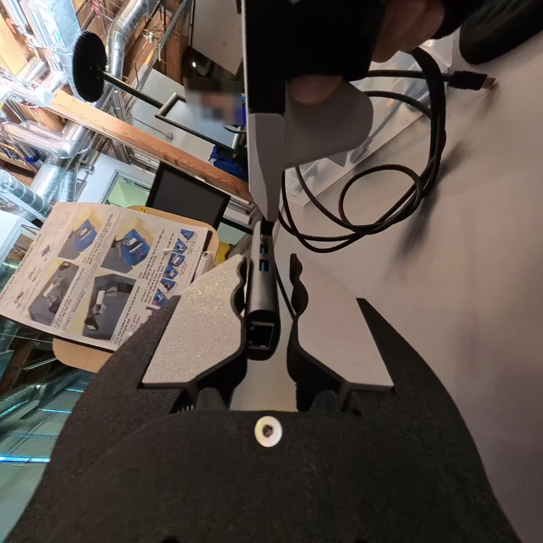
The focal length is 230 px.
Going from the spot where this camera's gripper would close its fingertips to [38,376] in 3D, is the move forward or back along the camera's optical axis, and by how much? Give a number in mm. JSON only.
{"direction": "forward", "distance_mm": 4569}

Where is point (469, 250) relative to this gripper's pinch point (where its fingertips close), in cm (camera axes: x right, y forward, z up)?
(13.9, 1.5, 0.6)

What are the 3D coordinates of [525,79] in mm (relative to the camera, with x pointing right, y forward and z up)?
(183, 164, 138)

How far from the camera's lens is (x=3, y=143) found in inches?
100.96

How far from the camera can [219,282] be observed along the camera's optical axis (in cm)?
10.1

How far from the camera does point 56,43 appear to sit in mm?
2145

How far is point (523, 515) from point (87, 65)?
245.6cm

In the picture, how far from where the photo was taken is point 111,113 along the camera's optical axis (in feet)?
10.466

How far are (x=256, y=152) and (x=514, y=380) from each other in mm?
174

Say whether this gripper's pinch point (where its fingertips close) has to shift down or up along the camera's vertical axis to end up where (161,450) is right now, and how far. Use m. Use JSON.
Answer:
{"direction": "down", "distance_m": 0.045}

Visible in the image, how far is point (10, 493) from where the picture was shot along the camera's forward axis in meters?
3.048

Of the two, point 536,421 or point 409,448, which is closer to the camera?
point 409,448

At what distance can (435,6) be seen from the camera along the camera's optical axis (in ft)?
0.319

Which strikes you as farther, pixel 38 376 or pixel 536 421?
pixel 38 376

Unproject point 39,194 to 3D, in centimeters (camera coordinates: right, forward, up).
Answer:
(-272.1, 266.8, 89.9)

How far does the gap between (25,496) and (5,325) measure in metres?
2.315

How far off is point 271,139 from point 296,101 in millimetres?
19

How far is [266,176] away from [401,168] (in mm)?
172

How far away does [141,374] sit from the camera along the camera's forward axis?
0.209ft

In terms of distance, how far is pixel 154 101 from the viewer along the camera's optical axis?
1.701 metres

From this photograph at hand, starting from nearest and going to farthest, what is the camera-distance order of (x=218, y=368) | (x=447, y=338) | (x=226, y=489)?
(x=226, y=489) → (x=218, y=368) → (x=447, y=338)

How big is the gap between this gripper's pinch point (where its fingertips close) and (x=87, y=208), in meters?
0.576

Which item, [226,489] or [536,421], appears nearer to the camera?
[226,489]

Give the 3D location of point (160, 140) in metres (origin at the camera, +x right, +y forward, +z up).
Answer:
(-1.348, 2.775, 1.593)

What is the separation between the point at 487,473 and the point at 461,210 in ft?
0.533

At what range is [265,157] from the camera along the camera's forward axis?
10.4 centimetres

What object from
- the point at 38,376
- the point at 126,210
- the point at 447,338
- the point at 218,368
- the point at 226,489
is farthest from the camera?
the point at 38,376
